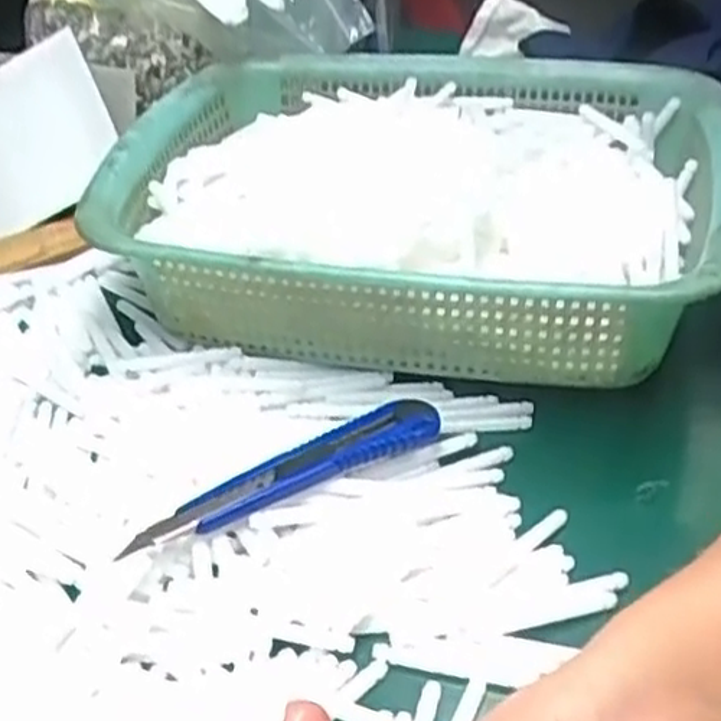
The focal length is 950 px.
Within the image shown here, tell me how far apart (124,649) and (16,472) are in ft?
0.342

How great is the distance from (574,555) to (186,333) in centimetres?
21.2

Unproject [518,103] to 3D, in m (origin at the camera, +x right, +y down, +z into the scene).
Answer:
(0.090, -0.146, 0.544)

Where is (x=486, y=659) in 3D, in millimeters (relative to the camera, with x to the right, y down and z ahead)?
(45, 106, 332)

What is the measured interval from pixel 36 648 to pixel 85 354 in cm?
16.9

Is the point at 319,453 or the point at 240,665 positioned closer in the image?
the point at 240,665

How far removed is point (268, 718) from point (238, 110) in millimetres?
360

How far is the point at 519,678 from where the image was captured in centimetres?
32.8

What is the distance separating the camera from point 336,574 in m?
0.354

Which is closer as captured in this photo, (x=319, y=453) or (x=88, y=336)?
(x=319, y=453)

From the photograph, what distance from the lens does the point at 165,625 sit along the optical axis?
1.123ft

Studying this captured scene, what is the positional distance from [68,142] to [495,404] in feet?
0.926

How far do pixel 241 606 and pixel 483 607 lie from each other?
9.0 cm

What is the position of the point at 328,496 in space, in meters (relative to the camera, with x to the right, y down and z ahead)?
(-0.013, 0.055, 0.380)

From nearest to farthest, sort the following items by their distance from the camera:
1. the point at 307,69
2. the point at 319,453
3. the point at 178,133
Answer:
1. the point at 319,453
2. the point at 178,133
3. the point at 307,69

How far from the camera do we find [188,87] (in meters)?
0.541

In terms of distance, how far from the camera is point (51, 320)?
1.589 feet

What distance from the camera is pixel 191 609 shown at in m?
0.347

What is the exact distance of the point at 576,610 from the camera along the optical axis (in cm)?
34.7

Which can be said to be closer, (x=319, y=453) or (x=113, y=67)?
(x=319, y=453)

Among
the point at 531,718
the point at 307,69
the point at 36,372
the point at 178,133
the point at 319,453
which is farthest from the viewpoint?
the point at 307,69

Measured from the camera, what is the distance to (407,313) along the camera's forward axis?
0.409 metres

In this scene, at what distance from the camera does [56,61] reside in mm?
532
